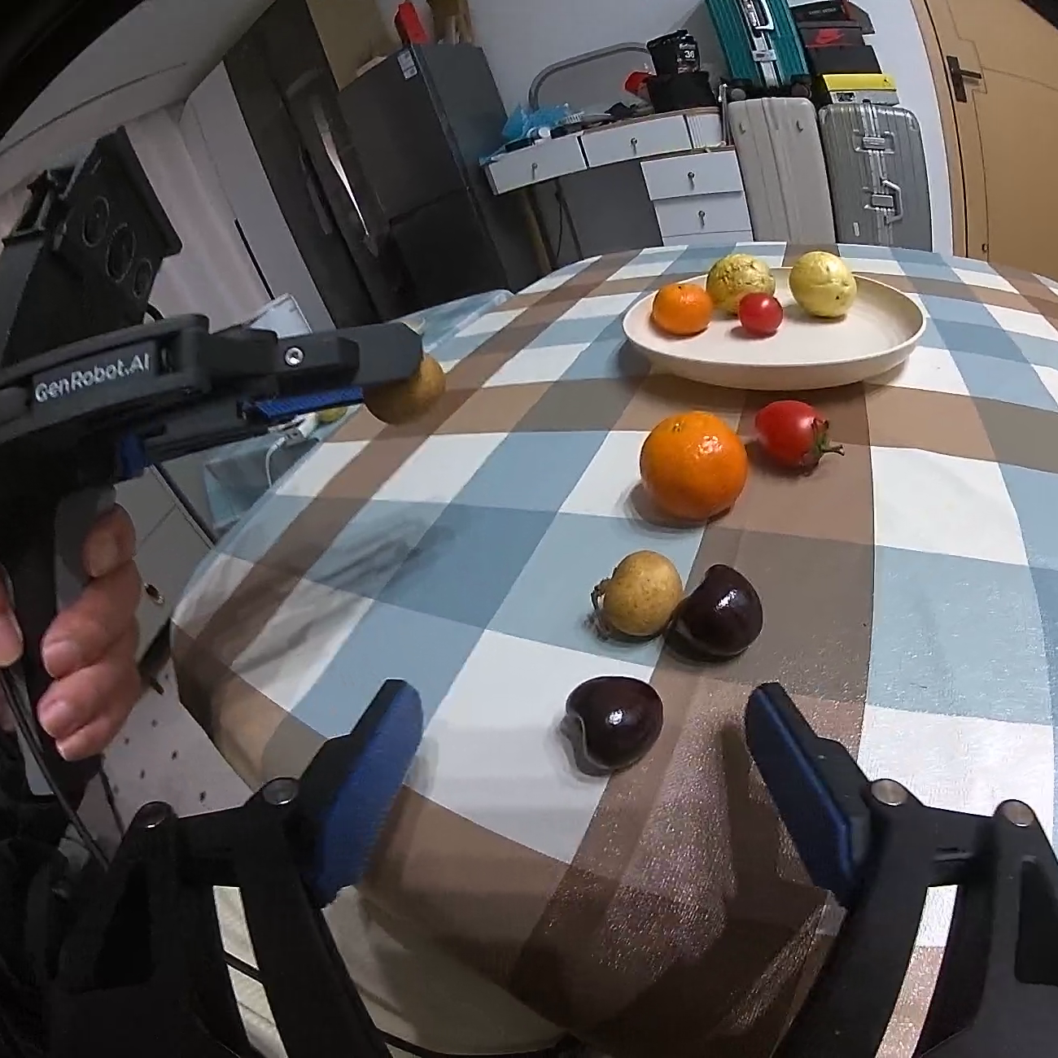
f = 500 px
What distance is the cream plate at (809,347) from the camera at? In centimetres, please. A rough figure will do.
Approximately 27 cm

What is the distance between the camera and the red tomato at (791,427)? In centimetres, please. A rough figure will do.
Approximately 19 cm

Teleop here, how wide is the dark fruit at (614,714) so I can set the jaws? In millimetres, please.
Approximately 24 mm

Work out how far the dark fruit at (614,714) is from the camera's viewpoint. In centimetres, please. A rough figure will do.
Approximately 12 cm

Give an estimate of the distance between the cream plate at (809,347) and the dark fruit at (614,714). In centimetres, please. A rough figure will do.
Approximately 27 cm

